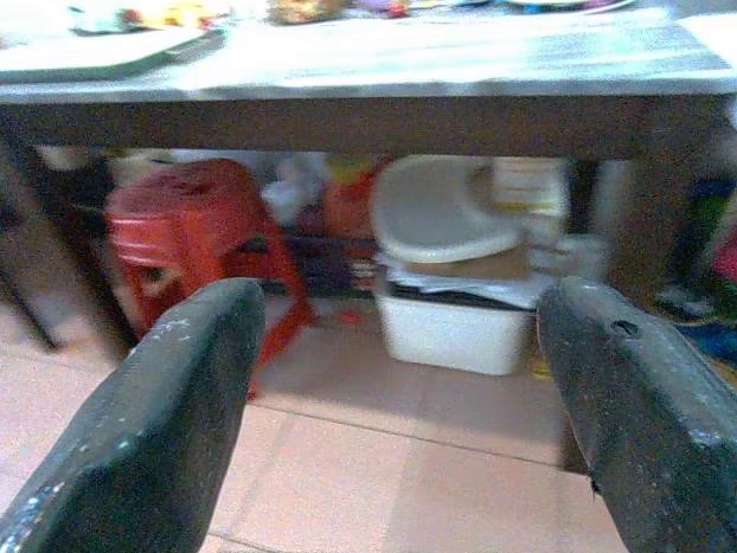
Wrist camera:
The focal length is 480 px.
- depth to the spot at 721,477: 0.054 m.
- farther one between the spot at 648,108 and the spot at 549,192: The spot at 549,192.
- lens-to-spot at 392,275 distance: 0.953 m.
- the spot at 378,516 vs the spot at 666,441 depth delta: 0.761 m.
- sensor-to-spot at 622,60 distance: 0.484 m.
